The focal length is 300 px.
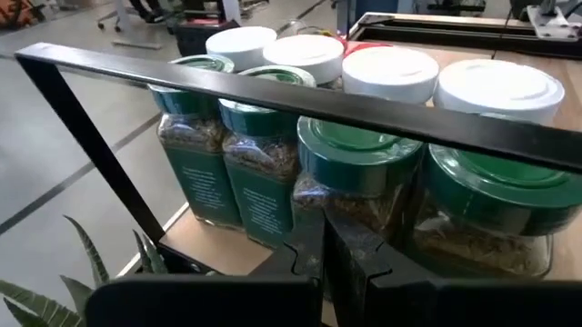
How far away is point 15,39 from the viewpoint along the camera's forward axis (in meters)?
3.146

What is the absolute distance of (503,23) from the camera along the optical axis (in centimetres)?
51.2

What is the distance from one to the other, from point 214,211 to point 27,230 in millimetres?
1580

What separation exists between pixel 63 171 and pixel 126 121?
51.7 centimetres

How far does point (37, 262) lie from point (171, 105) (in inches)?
57.00

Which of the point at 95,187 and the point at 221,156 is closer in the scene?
the point at 221,156

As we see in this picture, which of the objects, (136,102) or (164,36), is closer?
(136,102)

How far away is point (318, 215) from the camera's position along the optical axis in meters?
0.092

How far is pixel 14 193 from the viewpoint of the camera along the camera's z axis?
1470 millimetres

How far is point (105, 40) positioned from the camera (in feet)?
10.303

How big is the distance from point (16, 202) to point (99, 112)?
846mm

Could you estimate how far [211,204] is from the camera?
19.1 centimetres

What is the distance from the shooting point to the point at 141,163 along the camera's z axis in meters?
1.638

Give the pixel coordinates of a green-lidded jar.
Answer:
(354, 182)

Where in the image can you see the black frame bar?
(272, 86)

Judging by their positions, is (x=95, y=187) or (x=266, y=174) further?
(x=95, y=187)

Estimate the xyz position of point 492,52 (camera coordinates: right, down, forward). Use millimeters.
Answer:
(305, -175, 446)

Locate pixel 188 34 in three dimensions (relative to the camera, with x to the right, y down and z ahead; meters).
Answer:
(-0.904, -1.144, 2.535)

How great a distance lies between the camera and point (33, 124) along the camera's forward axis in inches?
76.30
